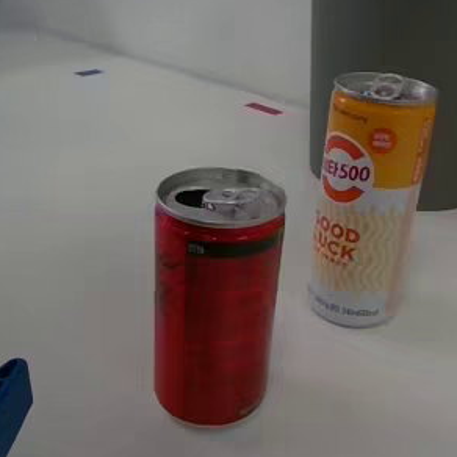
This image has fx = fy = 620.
Does the red can @ (216, 296) stretch wider than 10 centimetres?
no
Guess how far the red can @ (216, 296) is from the lens. Use cm. Leave out the unit.
23.6
distance camera the orange-and-white can @ (371, 197)
Use cm. Leave out the unit.
30.8
From end to end, how long is the red can @ (216, 296)? Use cm. Leave out the unit.
11.3
